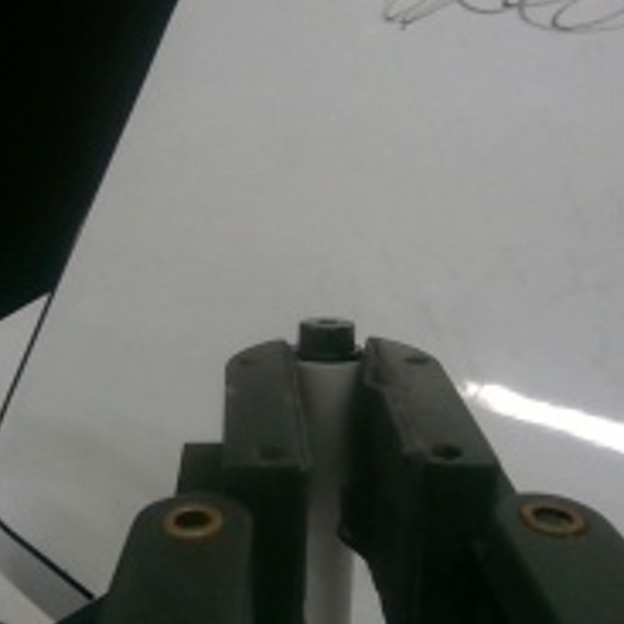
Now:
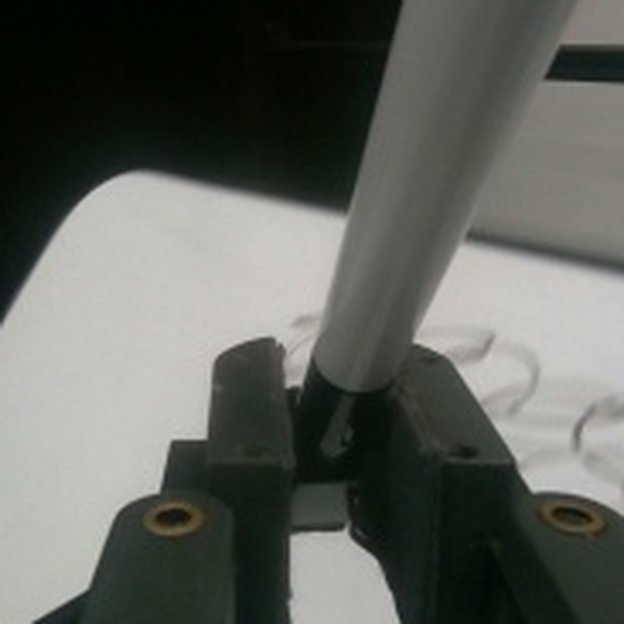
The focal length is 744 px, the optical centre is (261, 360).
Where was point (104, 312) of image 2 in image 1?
[235, 35]
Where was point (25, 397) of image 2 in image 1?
[184, 108]
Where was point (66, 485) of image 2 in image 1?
[234, 146]
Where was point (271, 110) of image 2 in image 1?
out of view
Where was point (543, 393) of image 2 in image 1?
out of view
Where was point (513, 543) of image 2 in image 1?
on the gripper
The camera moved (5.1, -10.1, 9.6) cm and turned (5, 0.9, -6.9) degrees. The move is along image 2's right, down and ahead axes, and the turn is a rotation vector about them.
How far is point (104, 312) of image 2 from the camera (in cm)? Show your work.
Same point in image 1: (235, 35)
Lens distortion: small
Corrected for the turn = (235, 35) rotated by (-5, -0.9, 6.9) degrees = (259, 108)
Disparity in y = 108 - 312 = -204 px
Pixels from centre = 108 - 360 = -252 px
Depth = (focal length * move down - pixels from centre * move ahead) / disparity = (744 * (-10.1) - (-252) * 9.6) / (-204) = (-7514.4 - (-2419.2)) / (-204) = -5095.2 / (-204) = 25.0 cm
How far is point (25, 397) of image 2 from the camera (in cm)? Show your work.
Same point in image 1: (184, 108)
Lens distortion: small
Corrected for the turn = (184, 108) rotated by (-5, -0.9, 6.9) degrees = (201, 170)
Disparity in y = 170 - 397 = -227 px
Pixels from centre = 170 - 360 = -190 px
Depth = (focal length * move down - pixels from centre * move ahead) / disparity = (744 * (-10.1) - (-190) * 9.6) / (-227) = (-7514.4 - (-1824)) / (-227) = -5690.4 / (-227) = 25.1 cm
